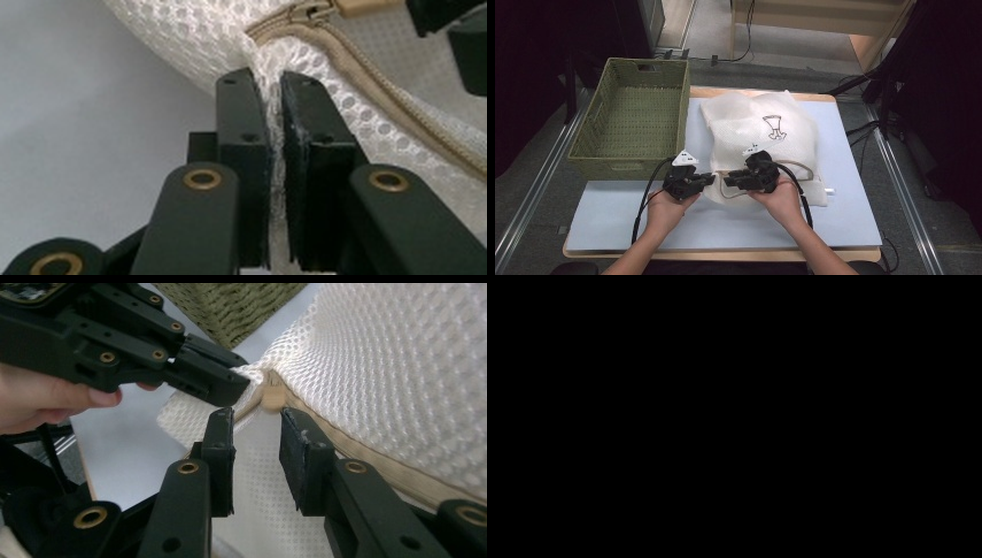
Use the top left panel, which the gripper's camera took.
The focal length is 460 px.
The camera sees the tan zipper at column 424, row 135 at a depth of 10.2 cm.
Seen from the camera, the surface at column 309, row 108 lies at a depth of 8.7 cm.
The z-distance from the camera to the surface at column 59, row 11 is 17.9 cm.
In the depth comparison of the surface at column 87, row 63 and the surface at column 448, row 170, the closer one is the surface at column 448, row 170.
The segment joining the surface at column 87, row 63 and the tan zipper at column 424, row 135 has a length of 12.6 cm.
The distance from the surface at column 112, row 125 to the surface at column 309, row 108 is 10.0 cm.
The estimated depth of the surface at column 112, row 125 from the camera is 16.6 cm.
